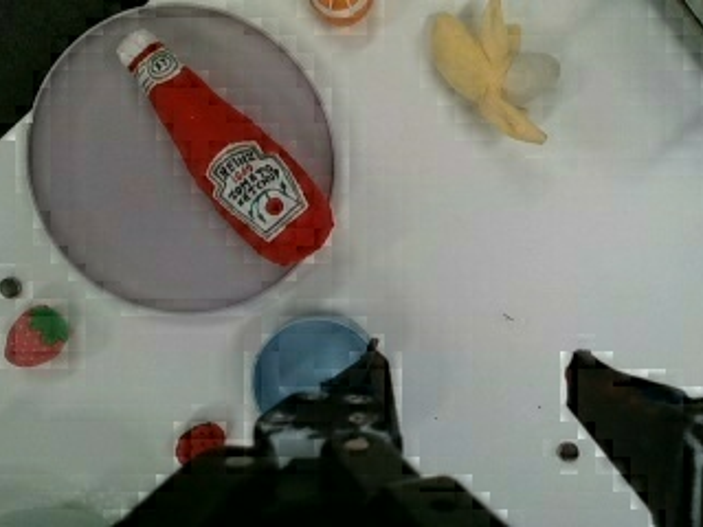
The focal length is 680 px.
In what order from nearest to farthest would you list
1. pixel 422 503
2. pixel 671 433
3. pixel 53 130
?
pixel 422 503
pixel 671 433
pixel 53 130

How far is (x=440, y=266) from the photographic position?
57.3 centimetres

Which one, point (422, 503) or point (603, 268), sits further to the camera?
point (603, 268)

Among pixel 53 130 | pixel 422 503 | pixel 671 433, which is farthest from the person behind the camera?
pixel 53 130

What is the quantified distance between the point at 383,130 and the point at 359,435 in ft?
1.58

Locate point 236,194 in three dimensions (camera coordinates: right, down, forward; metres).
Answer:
(-0.086, -0.052, 0.507)

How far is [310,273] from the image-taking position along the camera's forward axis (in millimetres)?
568

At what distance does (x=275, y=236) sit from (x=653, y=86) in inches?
13.79

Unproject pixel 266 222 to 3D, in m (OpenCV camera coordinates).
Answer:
(-0.064, -0.031, 0.509)

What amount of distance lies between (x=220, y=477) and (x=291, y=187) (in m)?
0.42

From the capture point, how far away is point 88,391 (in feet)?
1.83

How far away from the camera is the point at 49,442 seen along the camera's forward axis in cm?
55.6

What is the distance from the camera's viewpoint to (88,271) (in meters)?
0.55

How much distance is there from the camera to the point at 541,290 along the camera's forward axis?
575 millimetres

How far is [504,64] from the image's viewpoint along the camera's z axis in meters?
0.56

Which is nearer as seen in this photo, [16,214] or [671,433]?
[671,433]

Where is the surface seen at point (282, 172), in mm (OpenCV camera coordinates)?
(-52, -69, 510)

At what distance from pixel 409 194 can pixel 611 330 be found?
206 mm

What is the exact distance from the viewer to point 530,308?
57.4cm

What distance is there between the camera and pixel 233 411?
56.4cm

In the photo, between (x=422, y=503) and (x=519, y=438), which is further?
(x=519, y=438)

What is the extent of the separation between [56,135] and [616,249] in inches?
18.65

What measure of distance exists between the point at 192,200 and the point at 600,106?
1.172 ft
